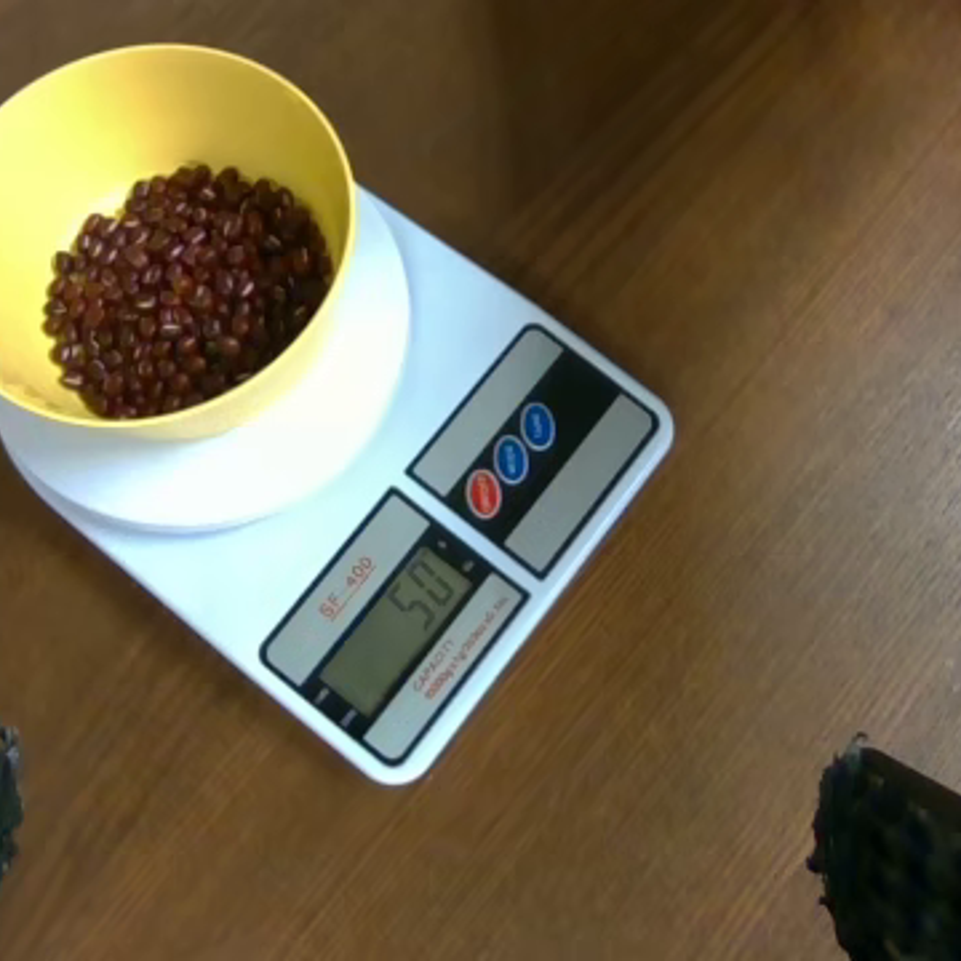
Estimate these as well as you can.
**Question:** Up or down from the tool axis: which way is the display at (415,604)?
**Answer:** down

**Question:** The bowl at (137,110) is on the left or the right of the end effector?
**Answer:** left

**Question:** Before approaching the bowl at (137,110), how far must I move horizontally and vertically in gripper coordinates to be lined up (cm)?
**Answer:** 9.1 centimetres left, 5.8 centimetres up

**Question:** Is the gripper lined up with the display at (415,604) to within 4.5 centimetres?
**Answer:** no

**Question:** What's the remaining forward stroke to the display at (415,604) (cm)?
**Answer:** ~15.7 centimetres

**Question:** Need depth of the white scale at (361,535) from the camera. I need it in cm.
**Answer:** ~27.4 centimetres

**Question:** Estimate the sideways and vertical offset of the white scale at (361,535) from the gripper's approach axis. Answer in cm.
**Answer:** 2.2 centimetres left, 6.3 centimetres down

